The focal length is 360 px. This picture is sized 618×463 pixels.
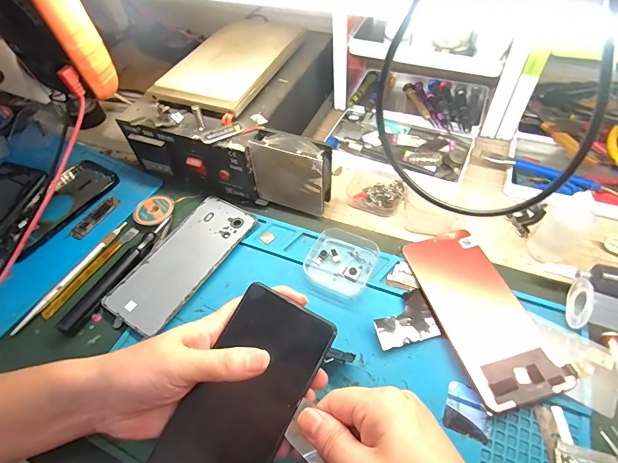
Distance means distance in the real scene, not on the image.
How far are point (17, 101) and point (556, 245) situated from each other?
825mm

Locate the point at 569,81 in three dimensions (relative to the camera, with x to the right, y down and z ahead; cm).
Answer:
(34.3, -19.7, 46.7)

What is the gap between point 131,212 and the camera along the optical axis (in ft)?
1.403

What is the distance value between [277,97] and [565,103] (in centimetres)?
36.7

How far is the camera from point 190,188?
1.481 ft

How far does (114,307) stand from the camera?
0.344 m

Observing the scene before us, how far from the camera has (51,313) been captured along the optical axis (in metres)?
0.356

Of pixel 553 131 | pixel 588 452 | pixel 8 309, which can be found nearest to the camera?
pixel 588 452

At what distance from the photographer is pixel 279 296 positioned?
27.3 centimetres

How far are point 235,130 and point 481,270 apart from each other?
28.0 cm

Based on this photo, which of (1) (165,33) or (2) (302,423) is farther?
(1) (165,33)

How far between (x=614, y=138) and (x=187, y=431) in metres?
0.525

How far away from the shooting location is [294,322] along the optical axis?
269 millimetres

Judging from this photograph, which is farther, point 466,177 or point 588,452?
point 466,177

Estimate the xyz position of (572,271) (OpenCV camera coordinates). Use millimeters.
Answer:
(231, 35, 312)

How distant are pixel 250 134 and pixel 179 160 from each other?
0.349 feet

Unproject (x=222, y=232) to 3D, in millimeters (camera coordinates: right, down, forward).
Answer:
(-95, 1, 391)

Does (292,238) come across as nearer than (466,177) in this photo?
Yes

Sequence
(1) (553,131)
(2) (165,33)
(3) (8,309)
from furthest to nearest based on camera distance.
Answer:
1. (2) (165,33)
2. (1) (553,131)
3. (3) (8,309)

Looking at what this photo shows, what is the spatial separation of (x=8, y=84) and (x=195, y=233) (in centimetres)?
26.6

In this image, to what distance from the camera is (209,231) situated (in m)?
0.393

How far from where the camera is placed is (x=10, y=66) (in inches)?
15.20

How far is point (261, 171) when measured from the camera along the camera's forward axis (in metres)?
0.381
